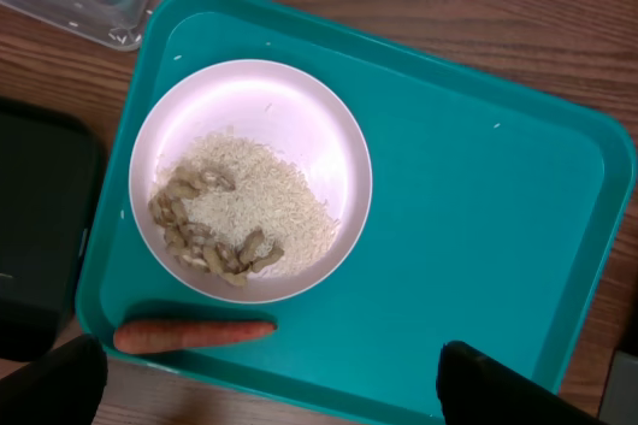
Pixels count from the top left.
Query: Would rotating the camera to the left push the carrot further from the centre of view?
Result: No
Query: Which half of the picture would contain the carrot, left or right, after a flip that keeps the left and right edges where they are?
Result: Left
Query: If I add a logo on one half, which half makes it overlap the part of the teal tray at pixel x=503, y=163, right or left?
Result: Right
